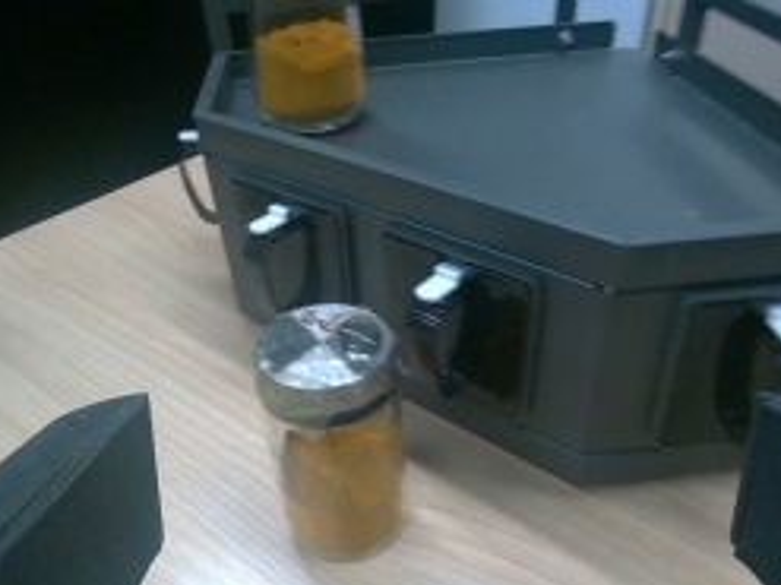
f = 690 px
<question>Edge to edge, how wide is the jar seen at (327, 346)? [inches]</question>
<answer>2.4 in</answer>
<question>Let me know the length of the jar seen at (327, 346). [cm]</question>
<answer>12.9 cm</answer>
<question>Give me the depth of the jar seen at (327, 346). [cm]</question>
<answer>31.4 cm</answer>
